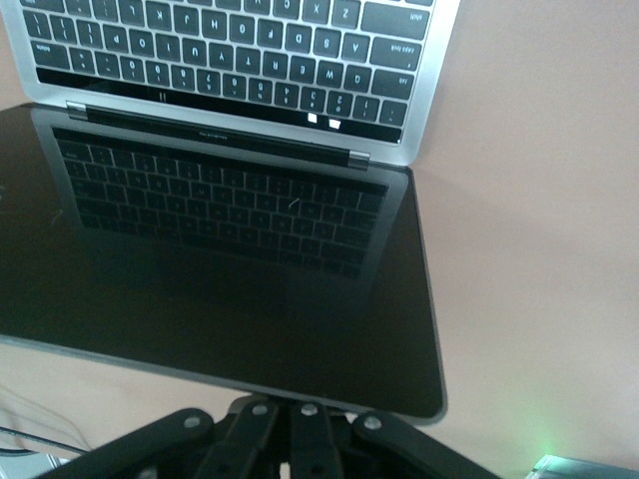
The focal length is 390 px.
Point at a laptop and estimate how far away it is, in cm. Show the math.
Pixel: (305, 77)
Edge pixels: (23, 83), (435, 83)
Span in pixels = 435 - 23 = 412 px
Actual span: about 30.4 cm
Distance from the camera = focal length * actual span / span in pixels = 390 * 30.4 / 412 = 28.8 cm
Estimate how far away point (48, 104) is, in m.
0.297
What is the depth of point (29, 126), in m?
0.269
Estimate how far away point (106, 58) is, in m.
0.272
